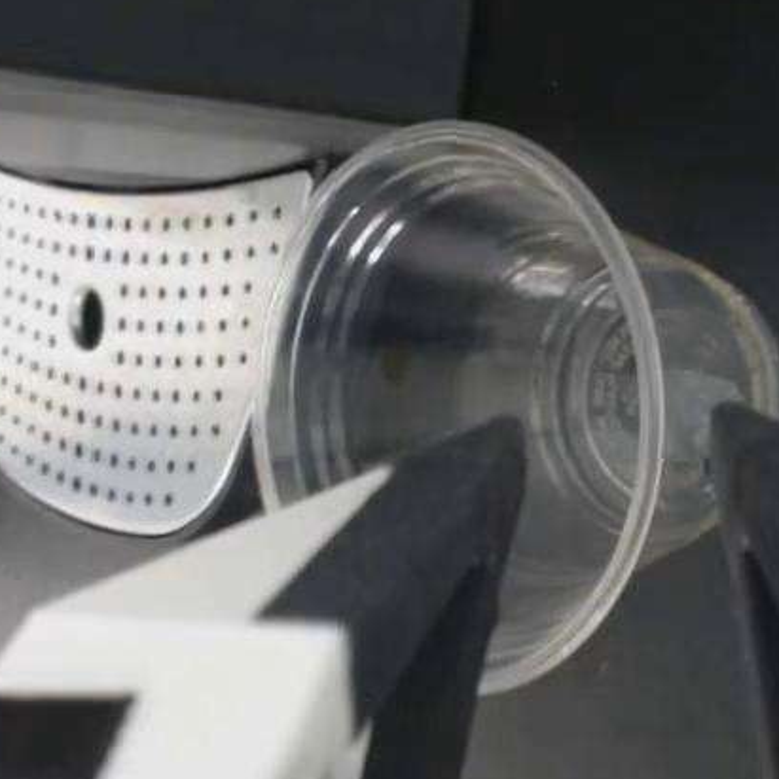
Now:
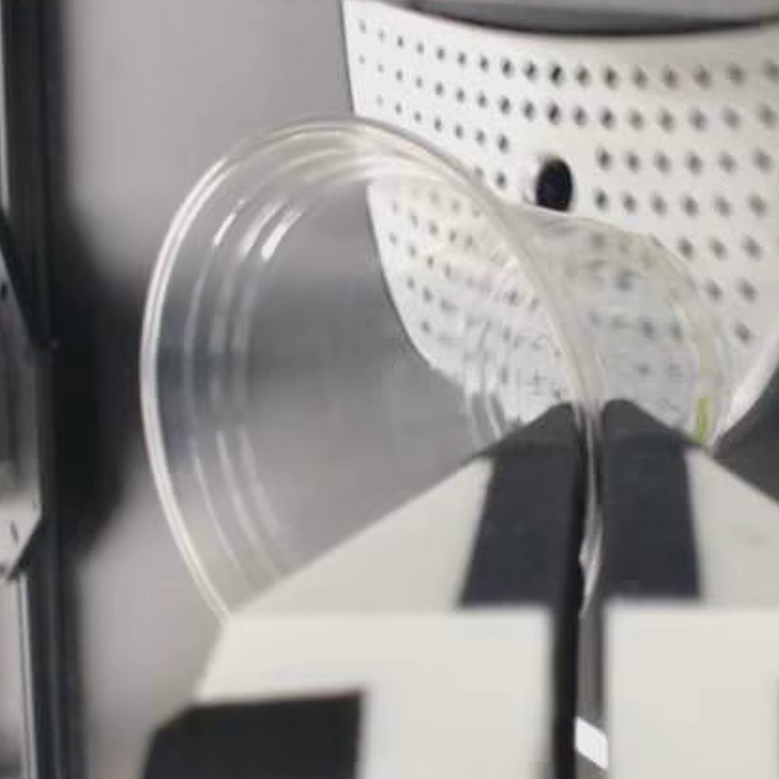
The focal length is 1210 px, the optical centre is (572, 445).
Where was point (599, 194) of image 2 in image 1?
[121, 319]
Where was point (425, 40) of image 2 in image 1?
[1, 193]
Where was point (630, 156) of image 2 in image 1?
[141, 288]
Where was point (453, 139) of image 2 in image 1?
[19, 275]
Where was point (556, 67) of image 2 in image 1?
[91, 216]
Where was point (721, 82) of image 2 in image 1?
[198, 228]
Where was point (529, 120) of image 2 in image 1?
[74, 259]
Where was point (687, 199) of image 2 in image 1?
[176, 322]
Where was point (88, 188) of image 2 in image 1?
out of view
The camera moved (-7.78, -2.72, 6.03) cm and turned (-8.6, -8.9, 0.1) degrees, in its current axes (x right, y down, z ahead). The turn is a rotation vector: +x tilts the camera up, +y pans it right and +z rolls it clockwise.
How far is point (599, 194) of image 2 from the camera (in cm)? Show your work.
Same point in image 1: (121, 319)
Lens distortion: small
With the camera's turn undone = (121, 319) rotated by (8.6, 8.9, -0.1) degrees = (316, 141)
Parallax in x = 316 − 599 = -283 px
Pixels from centre = 316 − 572 = -256 px
Depth = (focal length × move right − pixels from centre × move ahead) ÷ parallax = (1210 × (-7.78) − (-256) × 6.03) ÷ (-283) = (-9413.8 − (-1543.68)) ÷ (-283) = -7870.12 ÷ (-283) = 27.8 cm
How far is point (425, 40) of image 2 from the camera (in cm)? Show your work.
Same point in image 1: (1, 193)
Lens distortion: small
With the camera's turn undone = (1, 193) rotated by (8.6, 8.9, -0.1) degrees = (198, 18)
Parallax in x = 198 − 425 = -227 px
Pixels from centre = 198 − 572 = -374 px
Depth = (focal length × move right − pixels from centre × move ahead) ÷ parallax = (1210 × (-7.78) − (-374) × 6.03) ÷ (-227) = (-9413.8 − (-2255.22)) ÷ (-227) = -7158.58 ÷ (-227) = 31.5 cm
